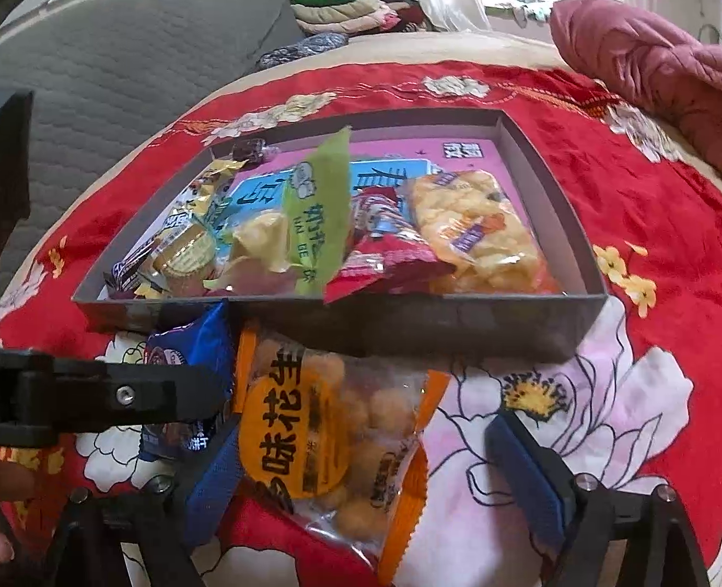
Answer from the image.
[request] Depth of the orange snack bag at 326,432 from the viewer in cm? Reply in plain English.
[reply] The orange snack bag at 326,432 lies at roughly 8.8cm from the camera.
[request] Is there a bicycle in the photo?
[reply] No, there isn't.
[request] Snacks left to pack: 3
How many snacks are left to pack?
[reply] 3 snacks
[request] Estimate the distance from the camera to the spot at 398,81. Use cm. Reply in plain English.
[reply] The estimated depth of the spot at 398,81 from the camera is 40.4cm.
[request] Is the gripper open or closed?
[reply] The gripper is open.
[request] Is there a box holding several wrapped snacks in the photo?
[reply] Yes, a box with several wrapped snacks in it is in view.
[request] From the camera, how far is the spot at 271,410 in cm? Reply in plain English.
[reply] Relative to the camera, the spot at 271,410 sits at a depth of 9.5cm.
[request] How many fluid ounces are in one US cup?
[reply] 8 fluid ounces
